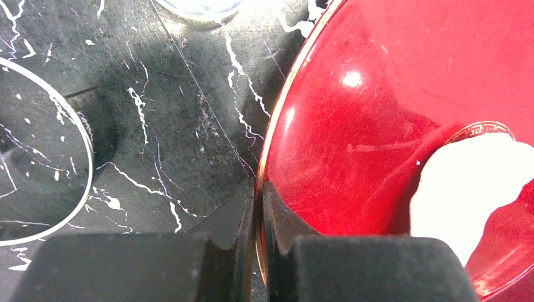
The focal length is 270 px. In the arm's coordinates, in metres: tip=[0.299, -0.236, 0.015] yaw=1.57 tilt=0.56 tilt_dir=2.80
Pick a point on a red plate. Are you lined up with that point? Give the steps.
Red plate: at (410, 78)
Where the gripper would land: (257, 185)
Offset right in the picture ≈ 0.084 m
Offset up in the picture ≈ 0.056 m
Picture right, in the arm's axes = (cos(yaw), sin(yaw)) = (cos(1.57), sin(1.57)) = (0.001, 1.000)
Picture up, in the arm's axes = (-sin(yaw), cos(yaw)) = (-1.000, 0.001)
Move = offset right × picture right + offset up × picture up = 0.084 × (0.001, 1.000) + 0.056 × (-1.000, 0.001) = (-0.056, 0.084) m
Goal = tip + move = (0.299, -0.236) + (-0.056, 0.084) = (0.243, -0.152) m
Distance to move = √((-0.056)² + 0.084²) = 0.101 m
Lined up (within 0.02 m)? 0.101 ≥ 0.02, so no
